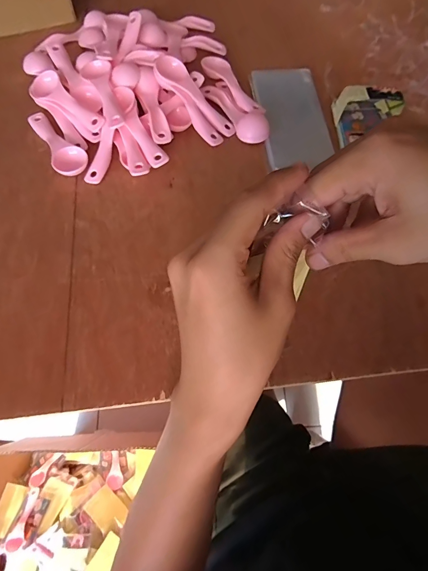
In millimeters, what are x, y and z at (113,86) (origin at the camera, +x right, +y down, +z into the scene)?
(-111, -220, 385)

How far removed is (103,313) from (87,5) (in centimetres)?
54.5

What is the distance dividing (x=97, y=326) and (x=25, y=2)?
478mm

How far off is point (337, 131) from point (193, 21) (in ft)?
0.874

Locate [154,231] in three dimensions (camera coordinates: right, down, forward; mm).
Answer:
(-59, -54, 345)

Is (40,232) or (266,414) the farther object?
(266,414)

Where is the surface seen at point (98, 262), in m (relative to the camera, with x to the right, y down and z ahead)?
(-0.109, -0.021, 0.329)

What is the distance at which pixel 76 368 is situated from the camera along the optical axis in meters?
0.286

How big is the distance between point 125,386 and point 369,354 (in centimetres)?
20.3

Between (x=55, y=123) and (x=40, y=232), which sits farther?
(x=55, y=123)

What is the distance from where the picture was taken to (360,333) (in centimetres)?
30.1

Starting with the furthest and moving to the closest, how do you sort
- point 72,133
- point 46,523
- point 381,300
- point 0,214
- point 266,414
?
point 46,523 > point 266,414 > point 72,133 > point 0,214 > point 381,300

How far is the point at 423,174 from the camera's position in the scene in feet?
0.533

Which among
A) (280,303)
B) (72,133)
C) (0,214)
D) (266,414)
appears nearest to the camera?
(280,303)

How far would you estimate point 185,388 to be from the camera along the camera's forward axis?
0.203 m

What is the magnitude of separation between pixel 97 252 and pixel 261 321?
8.29 inches

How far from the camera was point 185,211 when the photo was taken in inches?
14.02

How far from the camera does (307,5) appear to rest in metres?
0.508

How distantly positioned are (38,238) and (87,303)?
9.1 centimetres

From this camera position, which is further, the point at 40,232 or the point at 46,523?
the point at 46,523

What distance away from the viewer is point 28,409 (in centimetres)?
27.0

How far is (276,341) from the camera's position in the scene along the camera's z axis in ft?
0.606

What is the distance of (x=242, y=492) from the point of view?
1.421 feet
